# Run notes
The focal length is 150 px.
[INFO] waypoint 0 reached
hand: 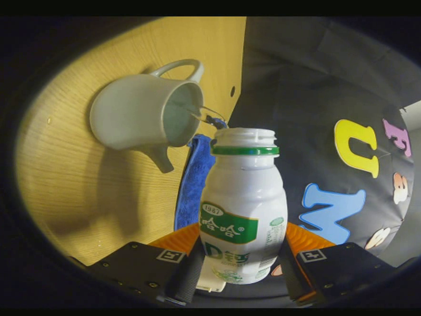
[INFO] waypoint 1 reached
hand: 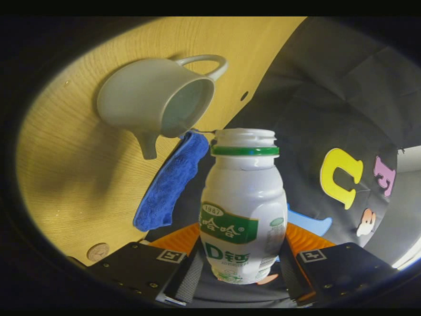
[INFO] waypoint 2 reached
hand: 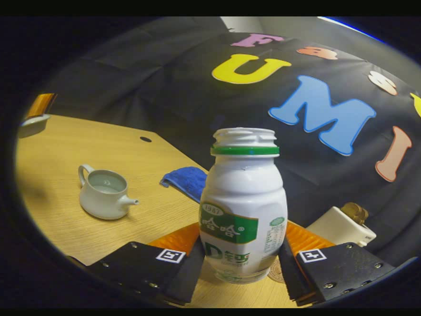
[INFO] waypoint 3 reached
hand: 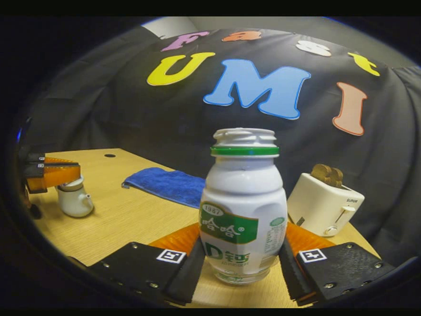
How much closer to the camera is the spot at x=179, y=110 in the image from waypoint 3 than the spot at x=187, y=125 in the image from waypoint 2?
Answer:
3.6 inches
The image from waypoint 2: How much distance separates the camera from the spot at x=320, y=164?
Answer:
15.9 inches
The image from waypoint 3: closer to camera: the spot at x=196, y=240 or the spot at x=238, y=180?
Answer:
The spot at x=238, y=180
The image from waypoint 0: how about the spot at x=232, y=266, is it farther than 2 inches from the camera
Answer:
Yes
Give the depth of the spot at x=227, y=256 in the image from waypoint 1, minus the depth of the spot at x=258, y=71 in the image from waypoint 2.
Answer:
-15.9 inches
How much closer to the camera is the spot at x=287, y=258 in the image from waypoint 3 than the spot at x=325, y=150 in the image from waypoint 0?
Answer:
15.1 inches
